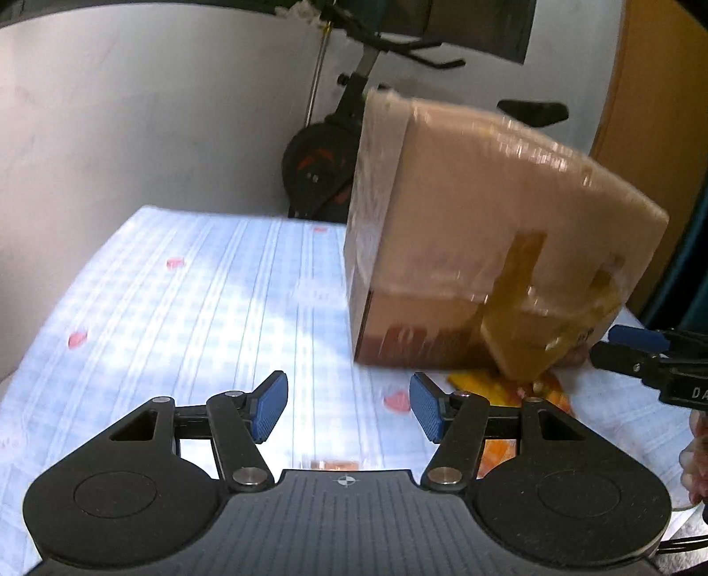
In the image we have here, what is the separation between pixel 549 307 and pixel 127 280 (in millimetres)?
445

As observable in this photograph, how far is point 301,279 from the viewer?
38.2 centimetres

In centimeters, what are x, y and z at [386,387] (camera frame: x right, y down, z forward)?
(3.0, 7.9, 27.8)

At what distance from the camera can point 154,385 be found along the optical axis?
233 mm

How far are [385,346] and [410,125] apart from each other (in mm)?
173

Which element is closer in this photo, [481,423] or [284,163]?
[481,423]

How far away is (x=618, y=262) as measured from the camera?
0.734 feet

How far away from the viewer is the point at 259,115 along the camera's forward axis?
1.169 m

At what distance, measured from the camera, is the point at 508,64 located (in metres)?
0.930

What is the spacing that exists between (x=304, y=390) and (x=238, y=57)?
1.214 meters

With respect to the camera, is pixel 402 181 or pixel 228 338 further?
pixel 228 338

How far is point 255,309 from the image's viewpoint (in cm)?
32.8

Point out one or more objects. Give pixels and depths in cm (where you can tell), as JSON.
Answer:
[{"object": "black exercise bike", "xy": [328, 164], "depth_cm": 122.1}, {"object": "light blue checked cloth", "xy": [176, 311], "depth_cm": 30.6}, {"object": "wooden door", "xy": [654, 111]}, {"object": "orange snack packet", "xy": [496, 389], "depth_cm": 28.4}, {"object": "tall cardboard box", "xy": [486, 231], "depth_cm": 20.2}]

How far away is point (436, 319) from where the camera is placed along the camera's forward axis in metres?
0.251

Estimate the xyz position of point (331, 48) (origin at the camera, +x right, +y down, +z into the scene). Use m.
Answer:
(-0.093, -1.166, 1.237)

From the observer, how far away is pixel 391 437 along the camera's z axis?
9.48 inches

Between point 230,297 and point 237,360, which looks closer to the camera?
point 237,360

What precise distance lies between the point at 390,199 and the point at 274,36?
131.8cm
